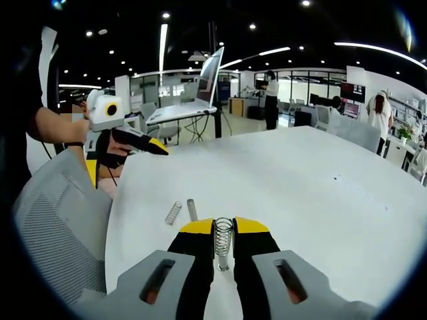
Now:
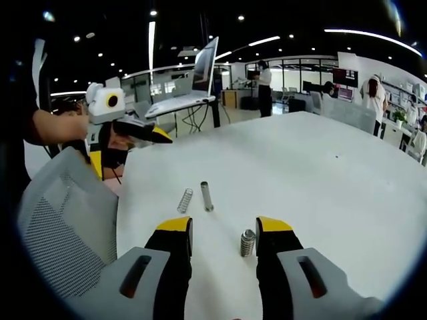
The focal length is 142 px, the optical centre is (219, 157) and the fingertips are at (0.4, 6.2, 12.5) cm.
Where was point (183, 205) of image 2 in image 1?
[171, 217]
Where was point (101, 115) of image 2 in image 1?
[100, 122]
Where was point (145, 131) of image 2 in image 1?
[142, 141]
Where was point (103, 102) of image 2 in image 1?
[102, 110]
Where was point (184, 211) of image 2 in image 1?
[171, 223]
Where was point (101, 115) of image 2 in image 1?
[100, 123]
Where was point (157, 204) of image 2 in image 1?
[147, 212]
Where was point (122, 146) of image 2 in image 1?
[121, 152]
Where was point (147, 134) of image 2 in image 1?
[144, 144]
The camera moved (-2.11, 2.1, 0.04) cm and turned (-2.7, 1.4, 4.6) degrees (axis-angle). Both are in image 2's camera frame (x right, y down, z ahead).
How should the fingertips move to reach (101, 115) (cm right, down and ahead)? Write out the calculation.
Same point in image 1: (100, 122)
Lens distortion: too large to triangulate
Estimated depth ~ 16.1 cm
Right of the camera ~ -18.9 cm
Down from the camera ~ -6.8 cm
Offset = (right, down, depth) - fingertips = (-18.9, -6.8, 16.1) - (0.4, 6.2, 12.5) = (-19.3, -13.0, 3.6) cm
Between the fingers? no
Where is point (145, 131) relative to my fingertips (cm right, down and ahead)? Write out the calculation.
Same point in image 1: (142, 141)
Lens distortion: too large to triangulate
Estimated depth ~ 23.3 cm
Right of the camera ~ -13.7 cm
Down from the camera ~ -4.8 cm
Offset = (right, down, depth) - fingertips = (-13.7, -4.8, 23.3) - (0.4, 6.2, 12.5) = (-14.1, -11.0, 10.8) cm
Between the fingers? no
